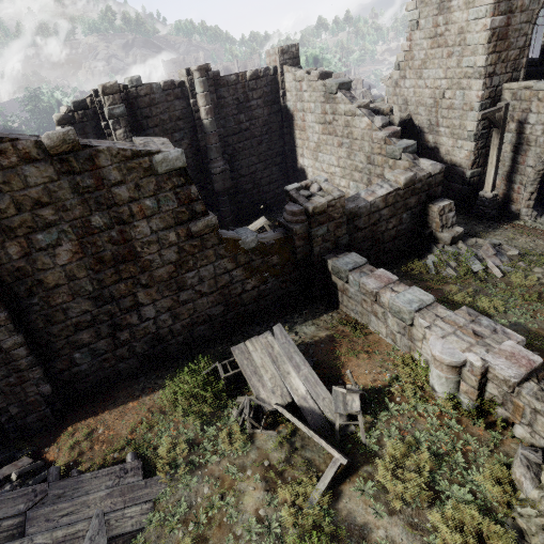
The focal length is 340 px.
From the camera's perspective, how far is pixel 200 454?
7.61m

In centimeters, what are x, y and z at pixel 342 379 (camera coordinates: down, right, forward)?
(260, 169, 883)

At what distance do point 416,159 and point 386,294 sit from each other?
22.0 ft

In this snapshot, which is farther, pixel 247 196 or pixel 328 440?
pixel 247 196

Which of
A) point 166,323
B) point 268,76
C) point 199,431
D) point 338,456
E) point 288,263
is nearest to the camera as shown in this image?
point 338,456

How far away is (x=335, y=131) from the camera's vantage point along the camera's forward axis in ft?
51.0

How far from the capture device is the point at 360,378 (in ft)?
28.9

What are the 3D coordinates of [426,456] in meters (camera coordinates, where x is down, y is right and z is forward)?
(3.30, 2.76, 6.75)

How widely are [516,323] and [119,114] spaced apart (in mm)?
15742

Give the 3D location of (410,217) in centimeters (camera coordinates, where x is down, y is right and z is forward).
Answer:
(-206, 505, 1289)

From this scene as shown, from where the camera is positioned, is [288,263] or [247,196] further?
[247,196]

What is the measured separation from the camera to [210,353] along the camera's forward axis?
1035 centimetres

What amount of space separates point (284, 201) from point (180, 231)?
1319cm

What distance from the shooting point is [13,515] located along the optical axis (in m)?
5.96

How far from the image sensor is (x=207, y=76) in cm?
1554

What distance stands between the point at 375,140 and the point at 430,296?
7.72 metres

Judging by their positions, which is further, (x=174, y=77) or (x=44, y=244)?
(x=174, y=77)

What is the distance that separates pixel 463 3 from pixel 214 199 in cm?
1360

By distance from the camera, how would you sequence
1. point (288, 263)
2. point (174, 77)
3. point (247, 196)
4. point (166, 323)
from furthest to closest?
point (174, 77) > point (247, 196) > point (288, 263) > point (166, 323)

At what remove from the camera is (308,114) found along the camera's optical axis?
16769mm

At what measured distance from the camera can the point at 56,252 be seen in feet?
24.5

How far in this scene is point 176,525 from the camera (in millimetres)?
6465

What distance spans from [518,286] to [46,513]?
1287cm
